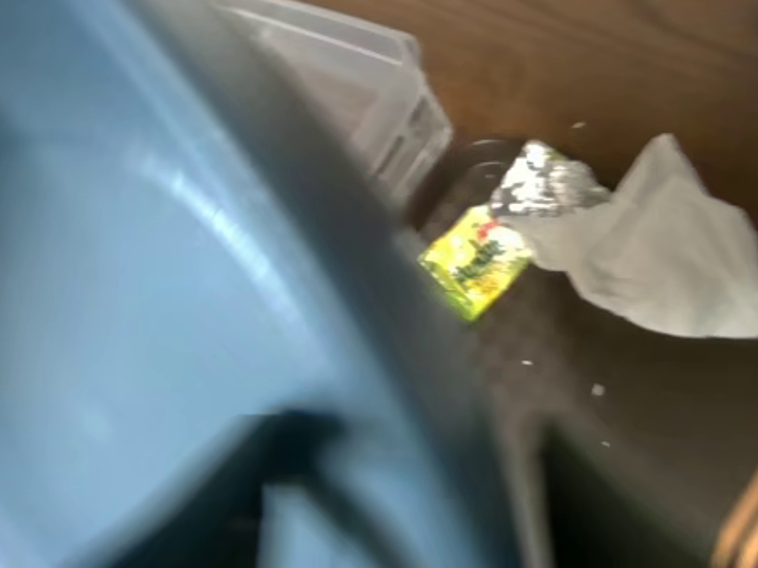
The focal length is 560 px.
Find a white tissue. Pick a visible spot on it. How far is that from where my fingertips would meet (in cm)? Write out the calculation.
Where the fingertips would meet: at (409, 460), depth ≈ 9.5 cm
White tissue: at (655, 251), depth ≈ 31.5 cm
Ahead = object depth - fingertip depth = 31.5 - 9.5 = 22.0 cm
Right of the fingertips ≈ 13.8 cm
Down from the fingertips ≈ -3.7 cm
Distance = sqrt(ahead^2 + right^2 + down^2) = sqrt(22.0^2 + 13.8^2 + (-3.7)^2) = 26.2 cm
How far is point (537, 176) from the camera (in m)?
0.369
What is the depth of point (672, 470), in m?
0.301
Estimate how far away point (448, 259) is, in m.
0.383
